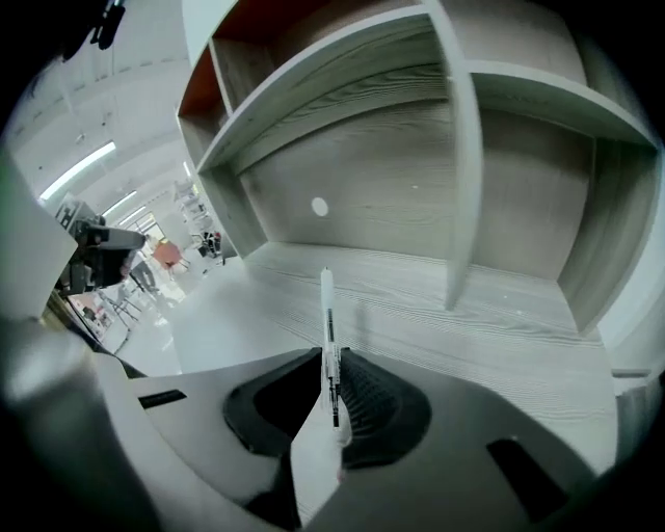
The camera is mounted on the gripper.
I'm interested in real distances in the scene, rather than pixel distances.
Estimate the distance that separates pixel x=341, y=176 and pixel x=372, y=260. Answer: Roughly 7.5 in.
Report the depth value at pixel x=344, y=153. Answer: It's 10.3 in away.
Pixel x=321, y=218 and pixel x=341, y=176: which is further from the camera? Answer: Farther: pixel x=321, y=218
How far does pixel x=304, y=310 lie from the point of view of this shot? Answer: Its depth is about 10.5 in.
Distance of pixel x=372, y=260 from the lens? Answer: It's 13.3 in away.
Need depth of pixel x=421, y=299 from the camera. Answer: Estimated at 8.8 in.
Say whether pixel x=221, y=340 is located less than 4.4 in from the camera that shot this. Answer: no
